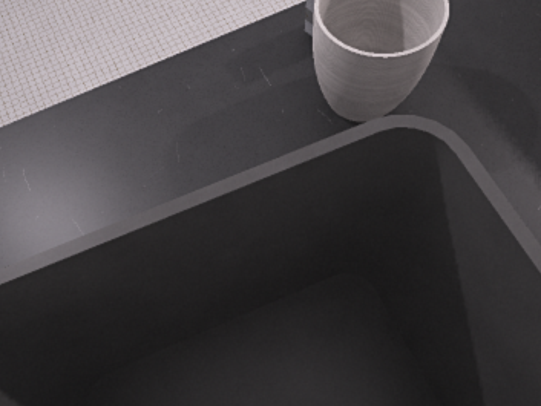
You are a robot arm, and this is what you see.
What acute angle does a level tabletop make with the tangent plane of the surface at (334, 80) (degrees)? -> 84°
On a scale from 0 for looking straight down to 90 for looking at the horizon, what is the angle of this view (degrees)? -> 27°
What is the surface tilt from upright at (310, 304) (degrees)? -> 90°
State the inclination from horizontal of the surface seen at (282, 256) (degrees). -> 90°
